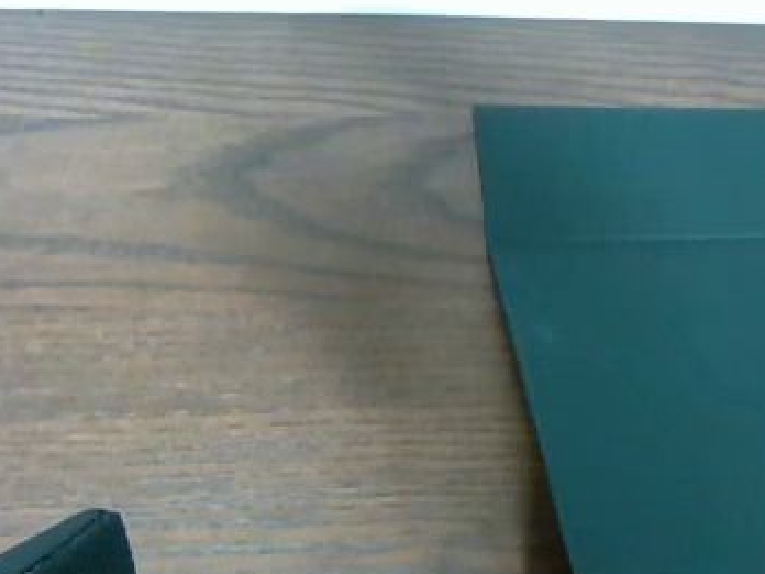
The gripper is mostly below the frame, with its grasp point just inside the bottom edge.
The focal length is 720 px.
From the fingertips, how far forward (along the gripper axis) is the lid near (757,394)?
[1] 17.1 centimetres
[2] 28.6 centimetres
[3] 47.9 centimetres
1
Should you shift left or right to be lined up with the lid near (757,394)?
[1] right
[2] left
1
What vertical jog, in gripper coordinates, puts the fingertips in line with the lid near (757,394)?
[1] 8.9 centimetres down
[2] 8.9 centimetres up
1
